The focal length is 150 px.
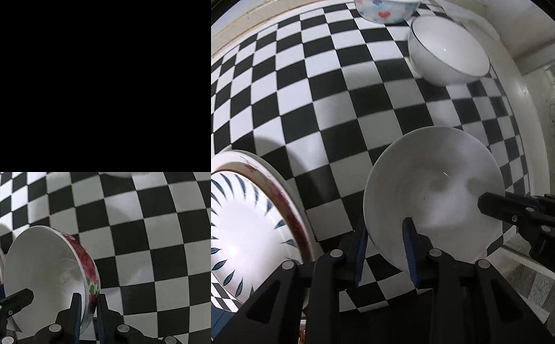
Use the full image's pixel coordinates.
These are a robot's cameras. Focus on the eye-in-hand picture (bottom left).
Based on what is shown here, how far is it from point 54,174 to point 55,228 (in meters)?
0.08

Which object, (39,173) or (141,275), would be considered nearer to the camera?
(141,275)

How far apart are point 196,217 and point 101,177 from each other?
0.12 m

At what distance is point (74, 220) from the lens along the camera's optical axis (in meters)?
0.19

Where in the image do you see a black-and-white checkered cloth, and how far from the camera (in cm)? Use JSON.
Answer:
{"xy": [176, 238], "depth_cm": 15.7}

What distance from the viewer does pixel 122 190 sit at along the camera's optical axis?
0.559 ft

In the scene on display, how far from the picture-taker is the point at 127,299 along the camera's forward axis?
17.4cm

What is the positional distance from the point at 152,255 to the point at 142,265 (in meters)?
0.02

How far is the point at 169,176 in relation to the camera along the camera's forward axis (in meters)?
0.15

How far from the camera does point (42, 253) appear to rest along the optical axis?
5.99 inches

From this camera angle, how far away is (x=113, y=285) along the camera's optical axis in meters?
0.18

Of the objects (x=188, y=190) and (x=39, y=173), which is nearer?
(x=188, y=190)

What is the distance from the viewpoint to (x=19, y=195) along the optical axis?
0.21 metres

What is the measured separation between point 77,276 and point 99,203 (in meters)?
0.09

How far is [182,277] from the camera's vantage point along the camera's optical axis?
0.16 m

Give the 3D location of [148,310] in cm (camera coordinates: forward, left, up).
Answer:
(16.8, -5.1, -6.1)

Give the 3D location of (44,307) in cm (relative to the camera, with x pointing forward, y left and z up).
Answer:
(15.7, 6.7, -5.5)
